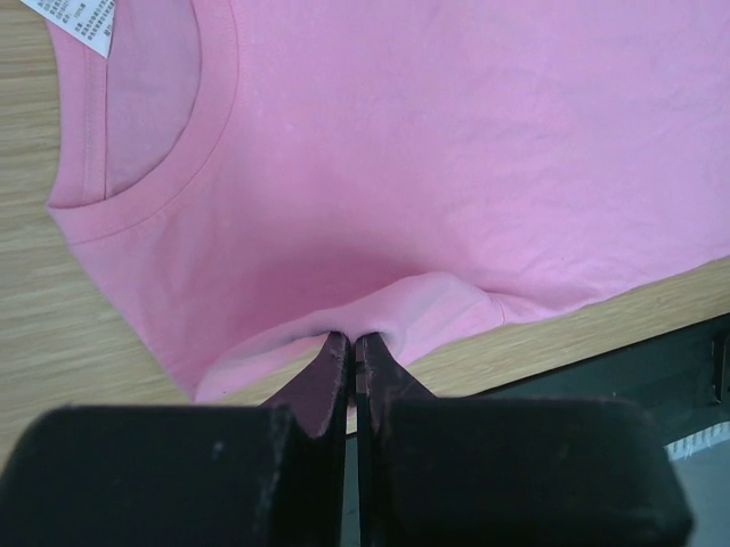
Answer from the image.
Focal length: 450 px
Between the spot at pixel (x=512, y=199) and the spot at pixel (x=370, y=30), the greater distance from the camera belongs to the spot at pixel (x=512, y=199).
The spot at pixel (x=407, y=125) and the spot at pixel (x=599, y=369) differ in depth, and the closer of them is the spot at pixel (x=407, y=125).
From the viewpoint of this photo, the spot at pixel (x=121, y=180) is 23.3 cm away.
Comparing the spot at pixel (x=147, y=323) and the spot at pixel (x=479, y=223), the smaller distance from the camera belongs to the spot at pixel (x=147, y=323).
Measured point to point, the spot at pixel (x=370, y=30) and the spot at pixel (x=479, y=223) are 13.7 cm apart.
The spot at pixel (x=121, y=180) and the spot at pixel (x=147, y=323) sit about 7.9 cm from each other.
